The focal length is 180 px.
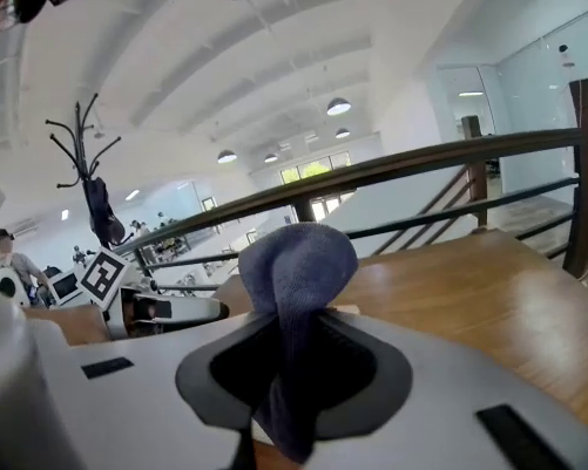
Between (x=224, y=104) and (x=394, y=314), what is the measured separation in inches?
226.55

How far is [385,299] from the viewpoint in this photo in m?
0.36

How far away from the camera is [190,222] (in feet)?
2.66

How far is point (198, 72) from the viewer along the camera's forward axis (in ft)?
8.46

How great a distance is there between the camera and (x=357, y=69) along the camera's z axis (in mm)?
3660

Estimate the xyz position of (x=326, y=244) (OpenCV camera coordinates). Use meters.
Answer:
(0.020, 0.006, 0.108)

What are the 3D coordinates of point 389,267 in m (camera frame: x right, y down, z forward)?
(0.266, 0.095, 0.461)

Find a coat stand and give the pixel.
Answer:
[94,193]

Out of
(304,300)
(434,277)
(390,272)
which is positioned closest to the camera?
(304,300)

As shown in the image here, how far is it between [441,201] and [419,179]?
1.256ft

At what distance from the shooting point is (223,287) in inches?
25.33

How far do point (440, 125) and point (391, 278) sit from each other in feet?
12.28

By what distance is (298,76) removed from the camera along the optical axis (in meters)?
3.71

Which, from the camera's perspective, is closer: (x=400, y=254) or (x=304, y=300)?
(x=304, y=300)

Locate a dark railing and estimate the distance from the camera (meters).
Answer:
(447, 158), 0.439 meters

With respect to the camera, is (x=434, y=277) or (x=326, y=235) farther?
(x=434, y=277)

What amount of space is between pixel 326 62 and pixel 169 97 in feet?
12.90

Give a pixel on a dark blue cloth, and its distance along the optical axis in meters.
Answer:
[297,268], 0.104 meters

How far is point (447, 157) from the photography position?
0.44 meters

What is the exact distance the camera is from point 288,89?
4.19m
